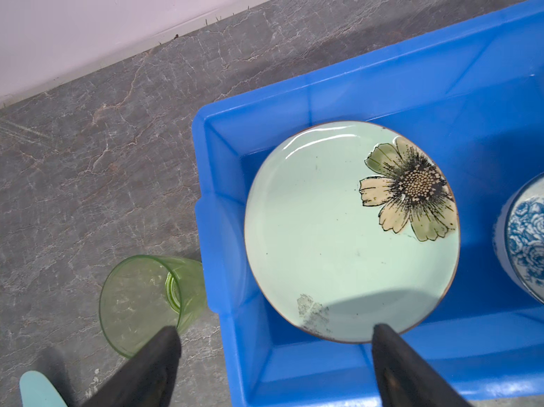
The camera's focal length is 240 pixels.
Where, right or left, would the bright blue plastic bin at [489, 89] be in a left-right mirrored copy of the picture?
A: left
B: right
A: left
Compared with the spot now at the image centre, does the bright blue plastic bin at [489, 89] slip out of the picture later or earlier when the camera turns left?
A: earlier
B: later
A: earlier
